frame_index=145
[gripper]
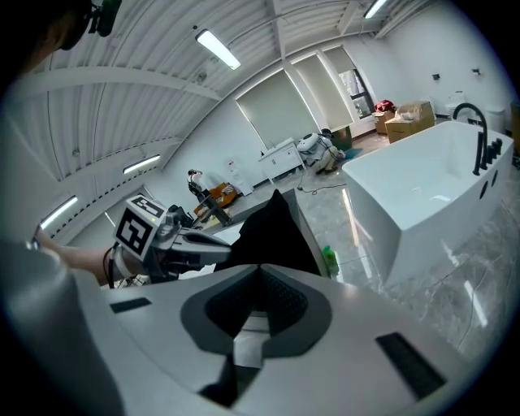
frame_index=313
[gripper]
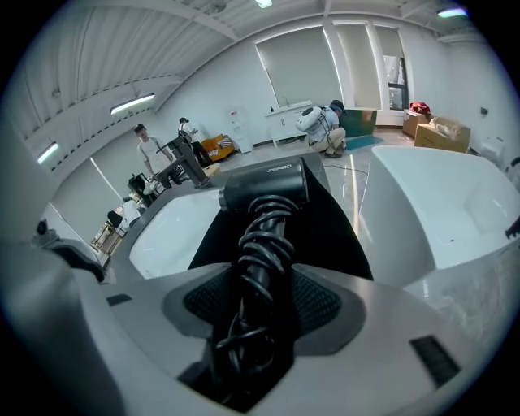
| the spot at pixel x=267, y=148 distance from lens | 2.9 meters |
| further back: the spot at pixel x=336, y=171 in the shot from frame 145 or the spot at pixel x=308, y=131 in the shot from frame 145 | The spot at pixel x=308, y=131 in the shot from frame 145 |
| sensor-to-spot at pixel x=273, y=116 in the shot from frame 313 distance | 2.3 meters |
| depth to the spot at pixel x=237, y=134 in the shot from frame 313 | 3.0 meters |
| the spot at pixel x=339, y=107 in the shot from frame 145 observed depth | 2.4 meters |
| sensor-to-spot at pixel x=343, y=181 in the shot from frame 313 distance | 1.2 meters |
